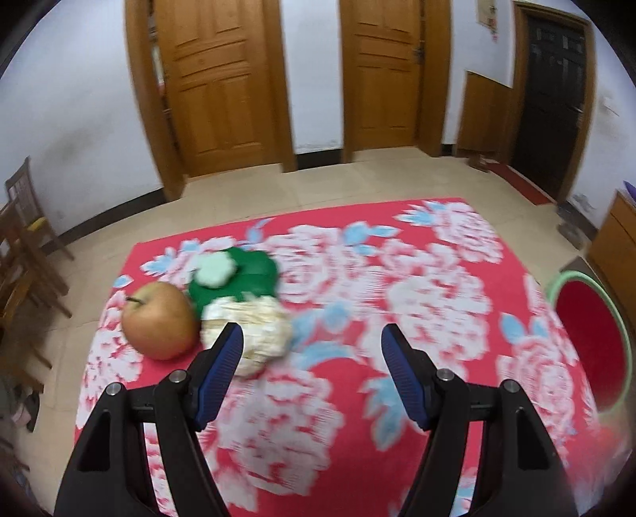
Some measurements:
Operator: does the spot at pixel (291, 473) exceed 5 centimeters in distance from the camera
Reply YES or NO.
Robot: YES.
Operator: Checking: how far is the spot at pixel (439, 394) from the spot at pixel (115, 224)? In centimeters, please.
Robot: 214.5 centimeters.
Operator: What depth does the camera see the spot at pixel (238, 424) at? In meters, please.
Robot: 0.148 meters.
